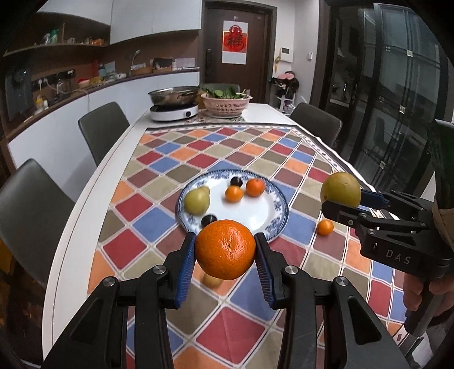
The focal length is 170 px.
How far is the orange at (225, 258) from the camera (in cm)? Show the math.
Actual size: about 3.8 cm
Opposite edges: (225, 219), (225, 280)
Size in pixels = 280 - 219 = 61 px
Depth = focal length * actual size / size in pixels = 170 * 3.8 / 61 = 10.6 cm
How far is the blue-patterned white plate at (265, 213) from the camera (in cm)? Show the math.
Actual size: about 22.1 cm
Opposite edges: (178, 198), (288, 209)
Size in pixels = sqrt((288 - 178)^2 + (209 - 198)^2) = 111 px
Depth = focal length * actual size / size in pixels = 170 * 22.1 / 111 = 33.8 cm
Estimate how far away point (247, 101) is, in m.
0.75
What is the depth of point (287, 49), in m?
1.63
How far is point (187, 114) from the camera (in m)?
0.73
